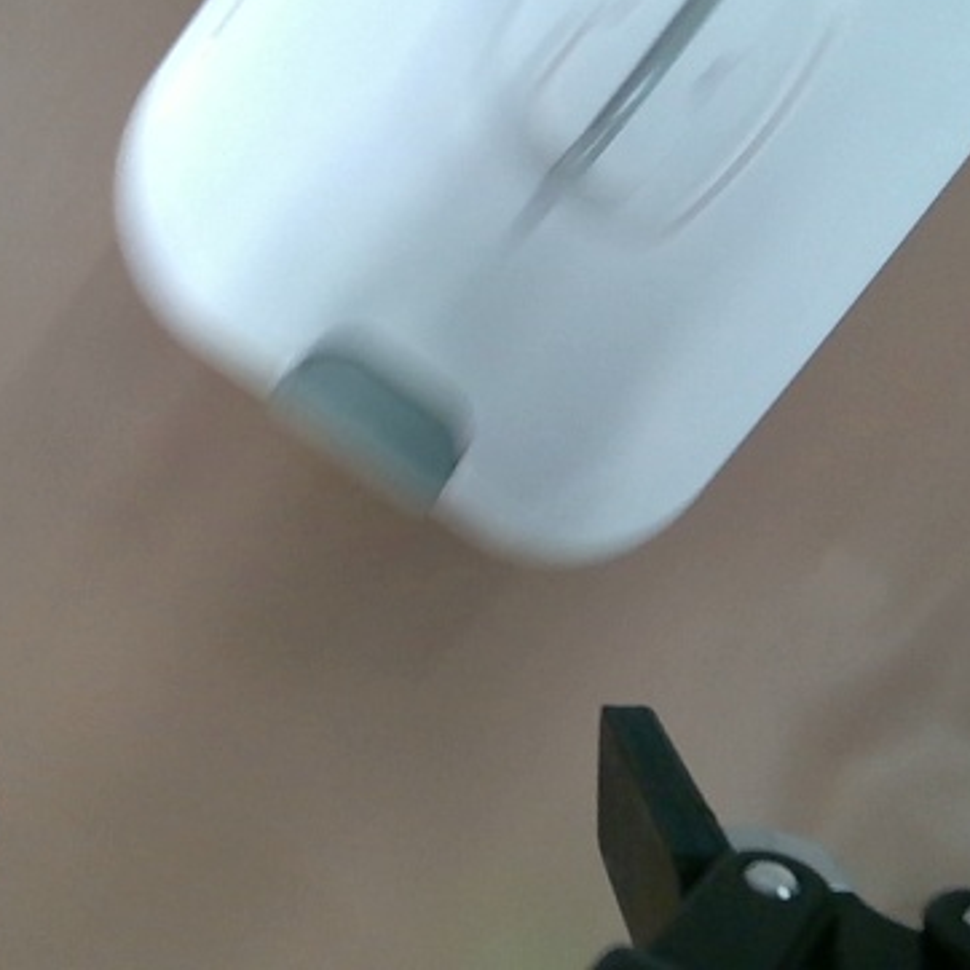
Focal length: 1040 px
relative position of the box @ (647, 87) wrt fingertips in gripper coords
[inches] 4.1 in to the right, 5.1 in up and 7.4 in forward from the fingertips.
